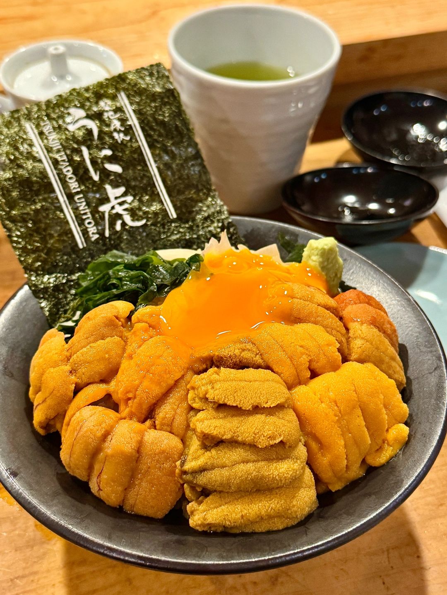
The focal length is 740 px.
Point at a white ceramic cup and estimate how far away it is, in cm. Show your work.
Location: (246, 108)
Endpoints: (250, 213), (254, 4)
Size in the image = sqrt((254 - 250)^2 + (213 - 4)^2) = 209 px
Actual size ≈ 10.8 cm
Depth = focal length * actual size / size in the image = 740 * 10.8 / 209 = 38.2 cm
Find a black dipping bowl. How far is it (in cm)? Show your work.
Location: (359, 201)
Endpoints: (284, 201), (435, 203)
Size in the image = sqrt((435 - 284)^2 + (203 - 201)^2) = 151 px
Actual size ≈ 8.0 cm
Depth = focal length * actual size / size in the image = 740 * 8.0 / 151 = 39.2 cm
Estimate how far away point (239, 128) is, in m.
0.363
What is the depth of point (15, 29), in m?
0.464
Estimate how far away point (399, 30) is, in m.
0.453
